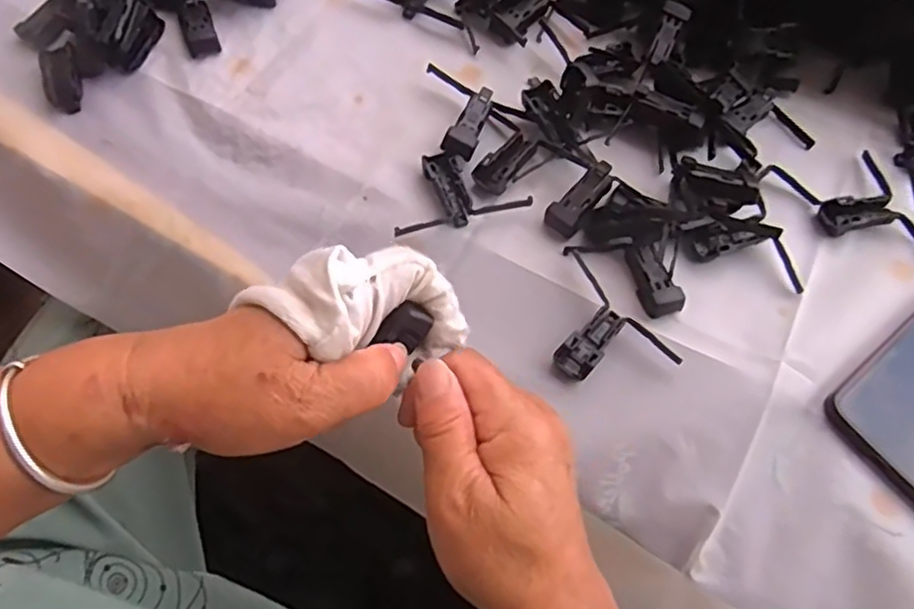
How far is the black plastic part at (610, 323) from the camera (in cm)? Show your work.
Edge pixels: (570, 252), (679, 364)
Physical size ≈ 8.7 cm
Apparent size = √((679 − 570)² + (364 − 252)²) = 156 px
Focal length ≈ 670 px
Depth = focal length × physical size ÷ apparent size = 670 × 8.7 ÷ 156 = 37.4 cm
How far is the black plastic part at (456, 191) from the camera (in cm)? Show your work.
Edge pixels: (394, 228), (532, 203)
Physical size ≈ 8.5 cm
Apparent size = √((532 − 394)² + (228 − 203)²) = 140 px
Depth = focal length × physical size ÷ apparent size = 670 × 8.5 ÷ 140 = 40.7 cm
